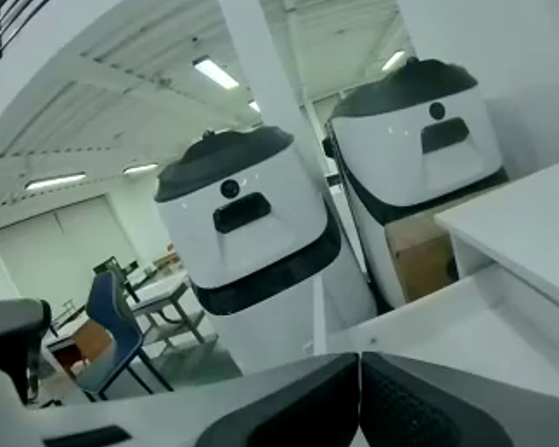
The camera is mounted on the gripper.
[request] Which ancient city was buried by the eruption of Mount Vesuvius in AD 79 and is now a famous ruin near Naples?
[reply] The city was Pompeii.
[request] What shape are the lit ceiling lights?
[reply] Long, narrow rectangles
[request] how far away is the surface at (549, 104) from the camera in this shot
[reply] 477 millimetres
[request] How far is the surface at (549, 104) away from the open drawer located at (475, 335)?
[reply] 767 millimetres
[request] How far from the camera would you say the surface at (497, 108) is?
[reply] 736 millimetres
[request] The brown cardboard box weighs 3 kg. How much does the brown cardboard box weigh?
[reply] 3 kg
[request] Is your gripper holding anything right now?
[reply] No, my gripper is closed and isn't holding anything.
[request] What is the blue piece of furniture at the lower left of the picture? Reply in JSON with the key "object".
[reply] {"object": "chair"}
